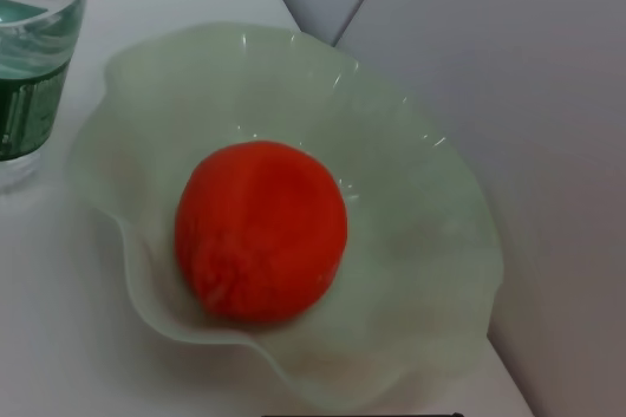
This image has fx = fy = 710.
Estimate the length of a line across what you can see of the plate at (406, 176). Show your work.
True size: about 21.1 cm
Edge pixels: (93, 115), (490, 310)
Apparent size = sqrt((490 - 93)^2 + (310 - 115)^2) = 442 px
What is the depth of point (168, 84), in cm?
36.8
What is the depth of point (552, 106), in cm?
35.9
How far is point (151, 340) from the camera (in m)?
0.32
